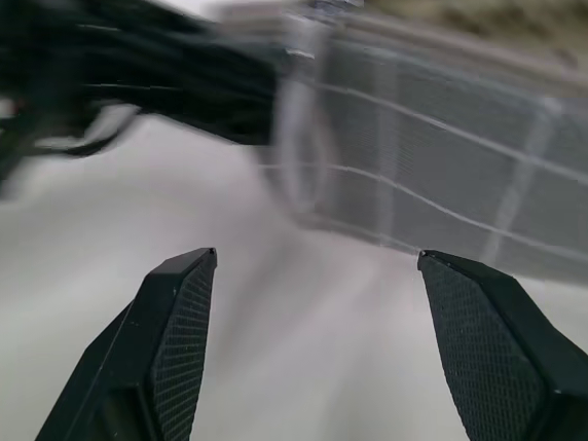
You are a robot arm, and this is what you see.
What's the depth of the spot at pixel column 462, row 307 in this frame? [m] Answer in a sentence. The depth of the spot at pixel column 462, row 307 is 0.081 m.
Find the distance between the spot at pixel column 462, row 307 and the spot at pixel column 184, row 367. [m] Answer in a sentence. The spot at pixel column 462, row 307 and the spot at pixel column 184, row 367 sit about 0.054 m from each other.
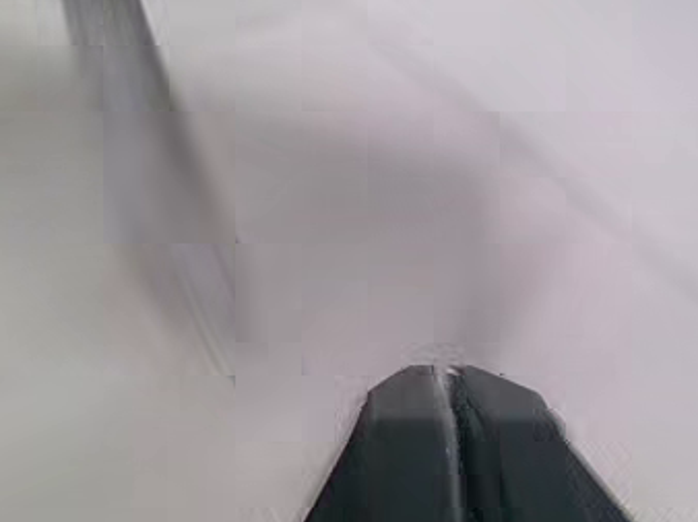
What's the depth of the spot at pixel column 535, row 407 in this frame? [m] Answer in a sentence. The depth of the spot at pixel column 535, row 407 is 0.079 m.
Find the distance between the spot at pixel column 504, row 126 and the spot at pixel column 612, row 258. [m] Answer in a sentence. The spot at pixel column 504, row 126 and the spot at pixel column 612, row 258 sit about 0.064 m from each other.
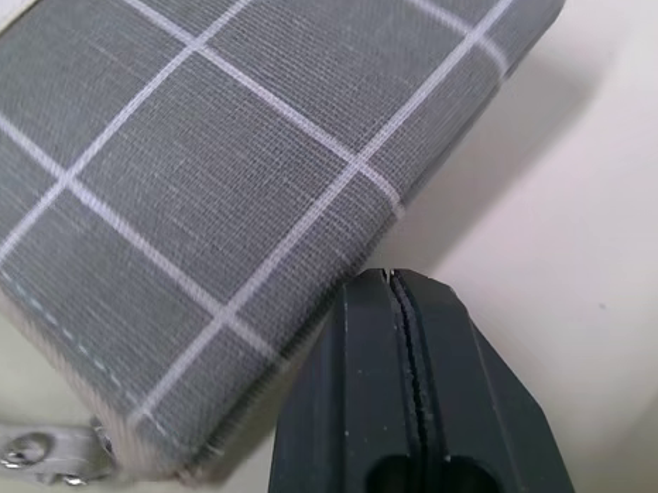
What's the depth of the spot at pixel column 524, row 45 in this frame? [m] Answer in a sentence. The depth of the spot at pixel column 524, row 45 is 0.107 m.
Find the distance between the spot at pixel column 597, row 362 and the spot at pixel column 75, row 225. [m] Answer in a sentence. The spot at pixel column 597, row 362 and the spot at pixel column 75, row 225 sit about 0.095 m from each other.
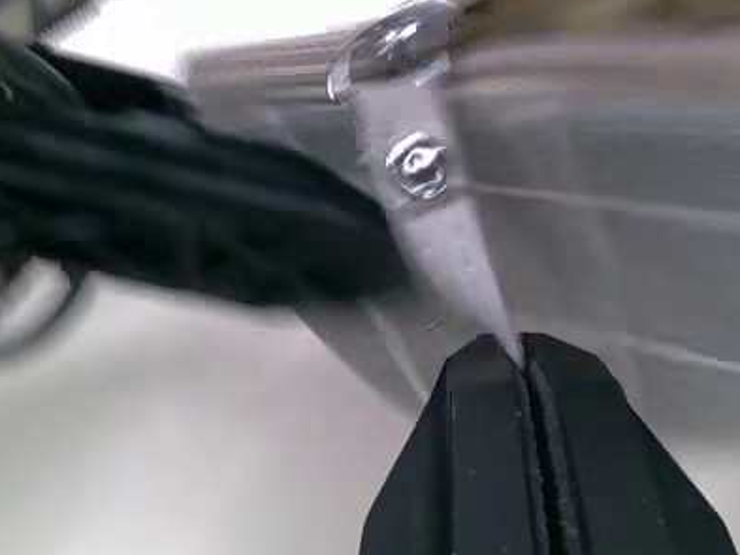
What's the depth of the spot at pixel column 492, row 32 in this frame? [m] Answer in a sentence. The depth of the spot at pixel column 492, row 32 is 0.092 m.
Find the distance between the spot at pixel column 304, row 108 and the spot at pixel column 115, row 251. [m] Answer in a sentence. The spot at pixel column 304, row 108 and the spot at pixel column 115, row 251 sit about 0.043 m from each other.
